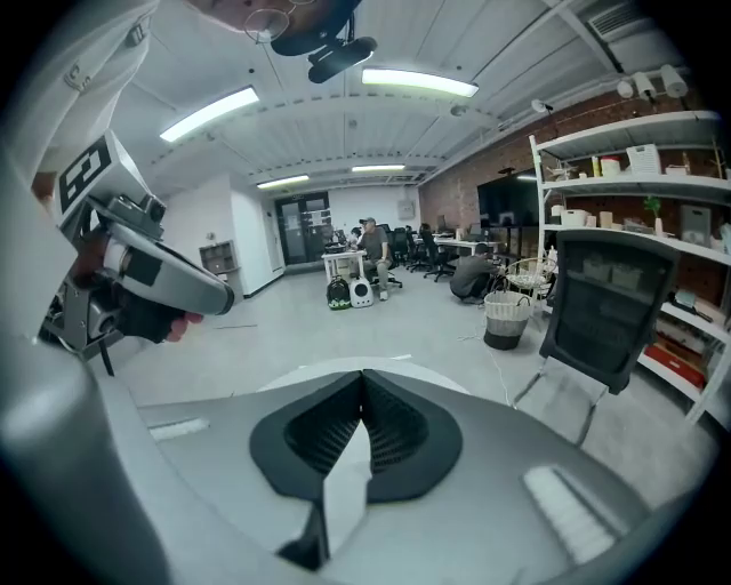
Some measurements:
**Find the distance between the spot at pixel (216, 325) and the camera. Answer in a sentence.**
It's about 6.8 ft away.

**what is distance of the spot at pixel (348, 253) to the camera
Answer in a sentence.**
The camera is 7.7 ft from the spot at pixel (348, 253).

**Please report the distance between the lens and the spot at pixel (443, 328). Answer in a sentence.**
That's 5.2 ft.

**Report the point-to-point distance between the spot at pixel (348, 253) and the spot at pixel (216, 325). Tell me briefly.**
About 7.4 ft.

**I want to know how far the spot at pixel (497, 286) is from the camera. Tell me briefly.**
6.0 ft.

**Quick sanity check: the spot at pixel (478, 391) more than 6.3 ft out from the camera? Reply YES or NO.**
NO

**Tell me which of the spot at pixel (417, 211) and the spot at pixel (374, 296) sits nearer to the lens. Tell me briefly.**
Closer: the spot at pixel (374, 296)

